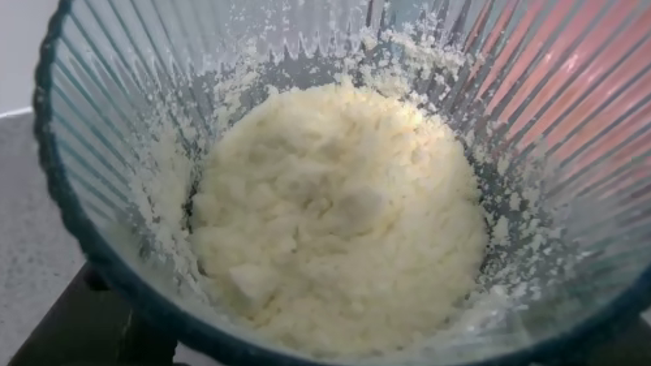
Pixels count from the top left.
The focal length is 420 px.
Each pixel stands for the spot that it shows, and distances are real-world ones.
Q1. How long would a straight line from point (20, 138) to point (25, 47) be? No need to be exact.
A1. 8 cm or so.

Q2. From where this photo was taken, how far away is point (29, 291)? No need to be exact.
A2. It's roughly 26 cm from the lens.

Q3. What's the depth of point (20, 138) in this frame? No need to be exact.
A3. Looks like 32 cm.

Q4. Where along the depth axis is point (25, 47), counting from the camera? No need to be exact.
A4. I'd estimate 28 cm.

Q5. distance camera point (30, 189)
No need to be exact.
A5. About 30 cm.

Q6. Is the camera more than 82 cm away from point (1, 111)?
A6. No.

